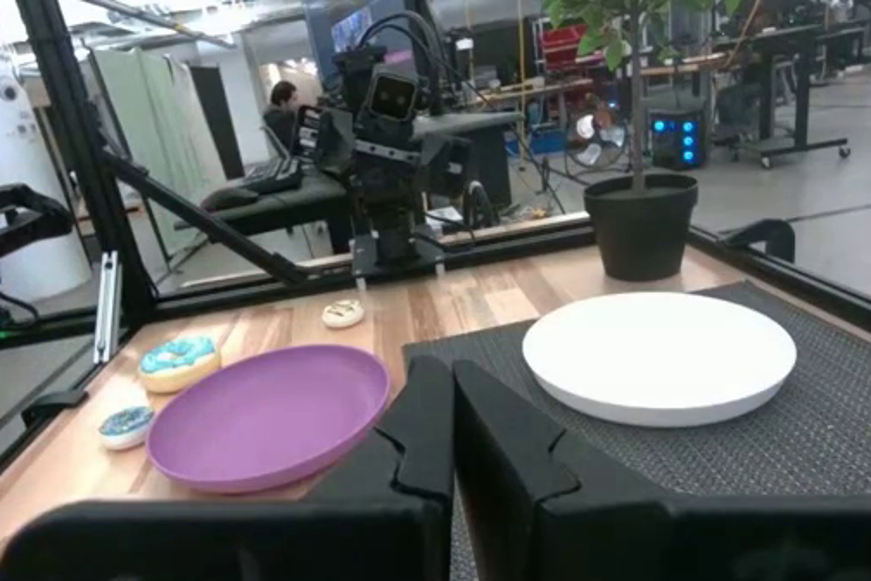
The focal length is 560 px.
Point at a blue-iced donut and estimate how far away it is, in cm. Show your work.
Location: (184, 358)
Endpoints: (142, 381), (213, 346)
Apparent size = √((213 - 142)² + (381 - 346)²) = 79 px
Actual size ≈ 7.4 cm
Distance = focal length · actual size / apparent size = 560 · 7.4 / 79 = 52.5 cm
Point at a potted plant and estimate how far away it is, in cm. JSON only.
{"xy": [642, 203], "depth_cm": 57.4}
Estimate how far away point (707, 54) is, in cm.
371.0
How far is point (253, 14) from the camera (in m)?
3.646
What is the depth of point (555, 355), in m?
0.483
